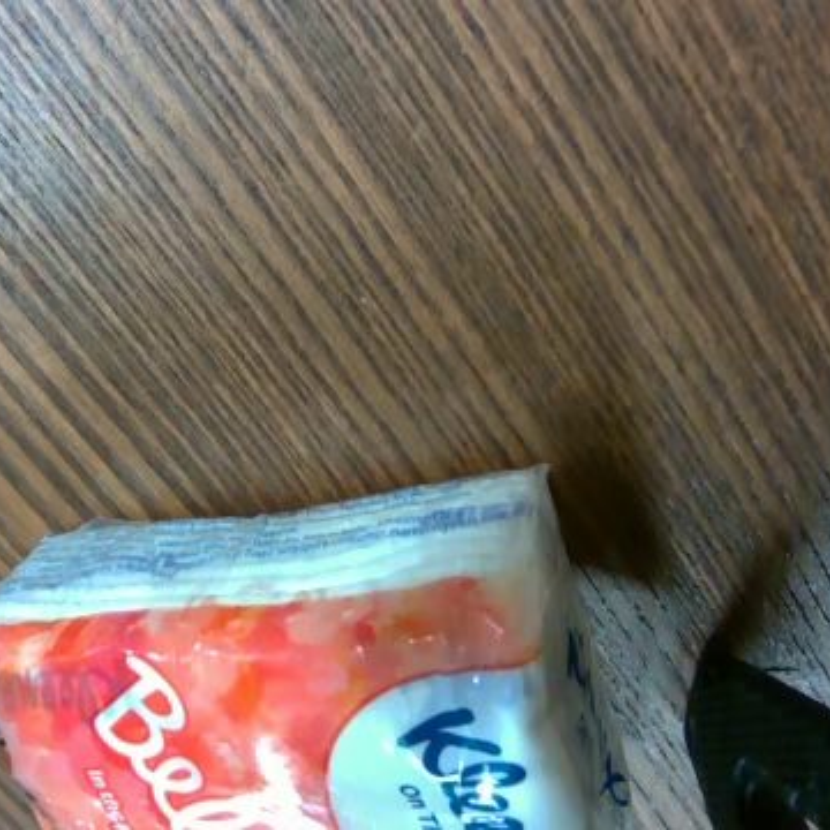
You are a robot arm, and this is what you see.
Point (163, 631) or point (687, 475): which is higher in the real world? point (163, 631)
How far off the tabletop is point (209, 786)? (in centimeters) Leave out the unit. 3.1
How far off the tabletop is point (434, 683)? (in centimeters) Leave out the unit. 2.9
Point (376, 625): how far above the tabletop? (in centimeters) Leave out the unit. 2.7
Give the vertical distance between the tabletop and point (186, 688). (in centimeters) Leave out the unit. 2.9
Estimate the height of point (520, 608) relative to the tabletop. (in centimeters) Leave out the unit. 2.5
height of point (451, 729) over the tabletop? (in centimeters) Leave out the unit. 3.0
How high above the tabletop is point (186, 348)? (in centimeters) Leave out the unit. 0.0
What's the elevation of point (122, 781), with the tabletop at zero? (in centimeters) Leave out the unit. 3.1
